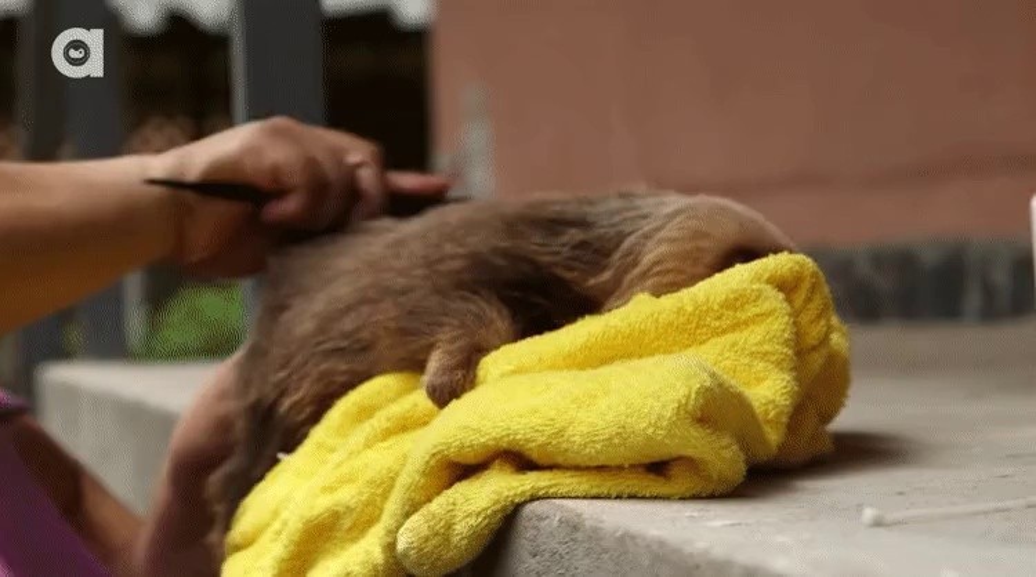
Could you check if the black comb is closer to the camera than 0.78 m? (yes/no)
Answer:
no
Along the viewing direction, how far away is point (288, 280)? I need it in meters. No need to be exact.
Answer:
1.3 m
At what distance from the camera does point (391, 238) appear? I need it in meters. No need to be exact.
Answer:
1.3 m
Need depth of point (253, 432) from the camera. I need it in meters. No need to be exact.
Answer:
1.2 m
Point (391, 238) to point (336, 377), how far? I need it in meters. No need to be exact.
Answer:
0.1 m
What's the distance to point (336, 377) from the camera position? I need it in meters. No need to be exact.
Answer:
1.2 m
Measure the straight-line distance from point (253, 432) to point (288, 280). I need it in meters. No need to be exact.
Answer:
0.1 m
